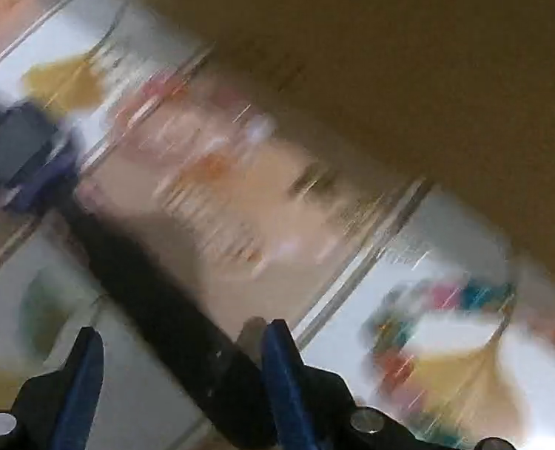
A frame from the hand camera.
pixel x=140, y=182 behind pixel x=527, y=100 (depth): 3.2 inches
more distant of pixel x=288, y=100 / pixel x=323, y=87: pixel x=288, y=100
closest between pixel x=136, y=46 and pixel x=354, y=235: pixel x=354, y=235
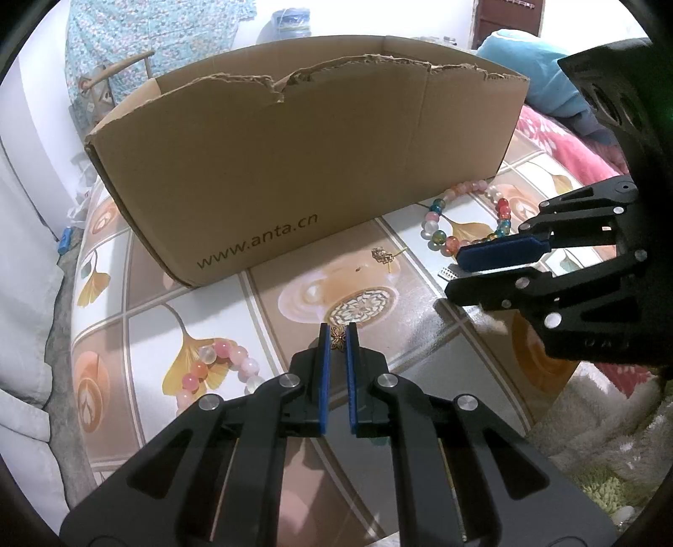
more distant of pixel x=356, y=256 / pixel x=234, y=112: pixel x=356, y=256
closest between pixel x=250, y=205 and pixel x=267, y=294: pixel x=250, y=205
